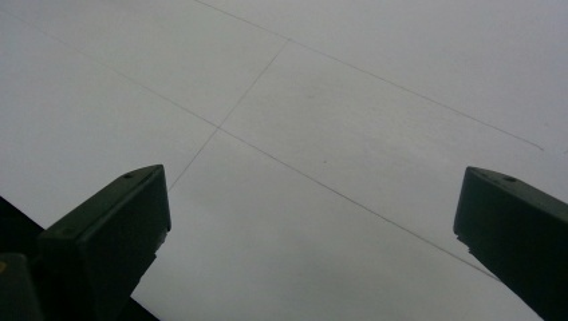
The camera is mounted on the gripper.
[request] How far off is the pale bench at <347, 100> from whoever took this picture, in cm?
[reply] 20.5 cm
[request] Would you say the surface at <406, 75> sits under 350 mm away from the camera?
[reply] Yes
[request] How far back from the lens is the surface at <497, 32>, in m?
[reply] 0.226 m
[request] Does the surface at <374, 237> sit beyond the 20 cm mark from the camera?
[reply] No
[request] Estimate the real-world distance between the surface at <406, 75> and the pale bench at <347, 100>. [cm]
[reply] 5.0 cm
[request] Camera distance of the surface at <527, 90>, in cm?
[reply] 20.3 cm
